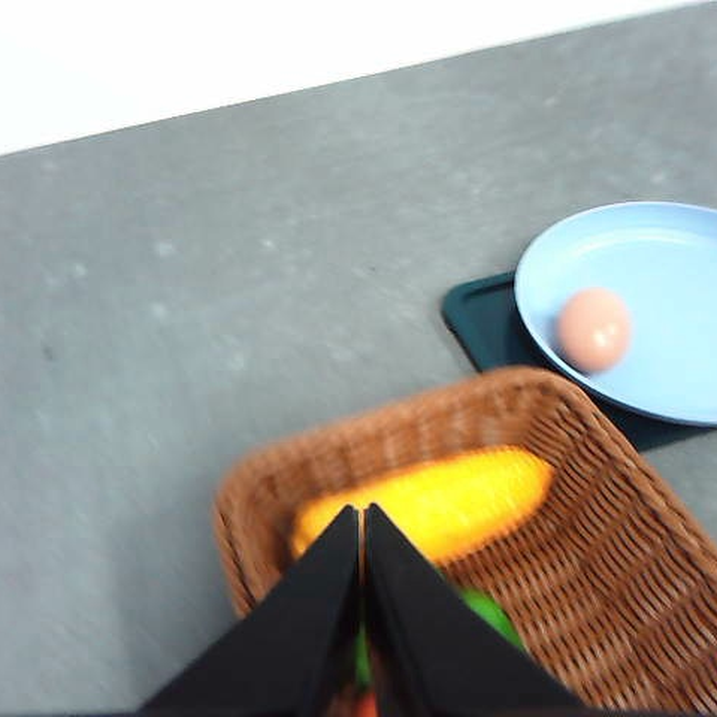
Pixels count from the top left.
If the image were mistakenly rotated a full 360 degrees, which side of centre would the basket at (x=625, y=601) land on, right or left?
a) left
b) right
b
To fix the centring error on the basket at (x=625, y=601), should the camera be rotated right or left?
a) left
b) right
b
